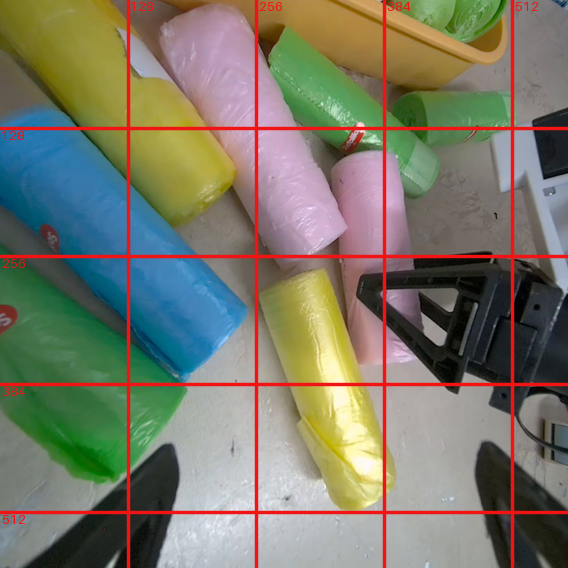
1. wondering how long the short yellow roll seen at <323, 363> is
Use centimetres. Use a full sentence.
Lengthwise, the short yellow roll seen at <323, 363> comes in at around 12.8 centimeters.
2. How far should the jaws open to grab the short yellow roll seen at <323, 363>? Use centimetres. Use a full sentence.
The width across the short yellow roll seen at <323, 363> works out to 4.1 centimeters.
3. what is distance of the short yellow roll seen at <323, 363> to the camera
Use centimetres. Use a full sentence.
The camera is separated from the short yellow roll seen at <323, 363> by 17.8 centimeters.
